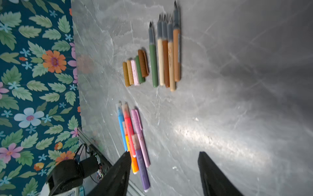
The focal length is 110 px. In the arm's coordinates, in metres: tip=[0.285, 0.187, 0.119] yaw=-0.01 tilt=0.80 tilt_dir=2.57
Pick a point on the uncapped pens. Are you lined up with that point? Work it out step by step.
Uncapped pens: pixel (164, 55)
Where the gripper would land if lowered vertically: (205, 124)
Offset right in the picture ≈ -0.071 m
Offset up in the picture ≈ 0.109 m
Picture right, in the arm's axes = (cos(yaw), sin(yaw)) = (cos(-0.01), sin(-0.01)) = (1.000, -0.010)
Picture up, in the arm's axes = (-sin(yaw), cos(yaw)) = (0.010, 1.000)
Move = offset right · picture right + offset up · picture up = -0.071 · (1.000, -0.010) + 0.109 · (0.010, 1.000) = (-0.070, 0.110) m
New position = tip + move = (0.285, 0.187) + (-0.070, 0.110) = (0.215, 0.297) m
Distance to move = √((-0.070)² + 0.110²) = 0.130 m
Lined up (within 0.02 m)? 0.130 ≥ 0.02, so no
